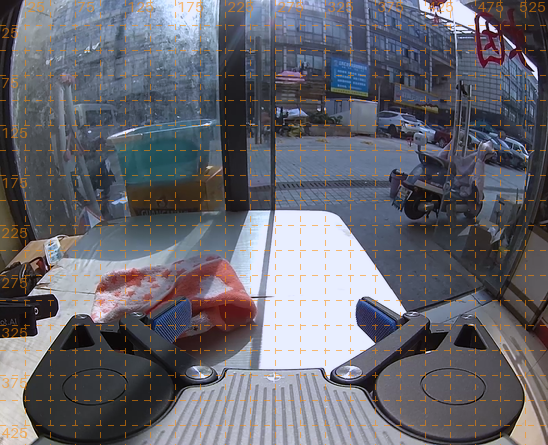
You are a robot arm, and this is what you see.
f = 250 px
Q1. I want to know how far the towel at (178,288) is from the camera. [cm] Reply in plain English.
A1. Roughly 31.9 cm from the viewpoint.

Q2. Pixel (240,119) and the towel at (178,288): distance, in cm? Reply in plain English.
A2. Straight line: 43.0 cm.

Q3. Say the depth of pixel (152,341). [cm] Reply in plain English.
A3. Approximately 6.9 cm.

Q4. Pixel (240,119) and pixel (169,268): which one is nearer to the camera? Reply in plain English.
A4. Pixel (169,268) is nearer the lens.

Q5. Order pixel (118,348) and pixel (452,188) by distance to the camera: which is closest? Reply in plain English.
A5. It looks like pixel (118,348) is nearer.

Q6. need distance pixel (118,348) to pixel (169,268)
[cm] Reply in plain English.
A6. Just about 30.9 cm.

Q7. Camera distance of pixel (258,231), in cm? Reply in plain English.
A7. Depth: 55.8 cm.

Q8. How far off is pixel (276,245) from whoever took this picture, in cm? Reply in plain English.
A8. That's 50.4 cm.

